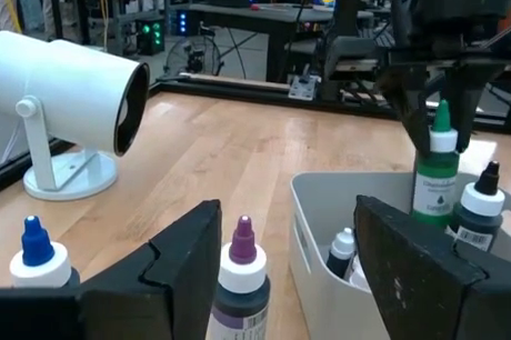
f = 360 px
If this photo were turned upside down, would the purple-capped bottle at (240,308) show up to the right or left of the blue-capped bottle at (40,266)? Format: JSON -> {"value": "left"}
If the blue-capped bottle at (40,266) were slid straight toward the purple-capped bottle at (240,308), would it move left or right across the image? Format: JSON -> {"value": "right"}
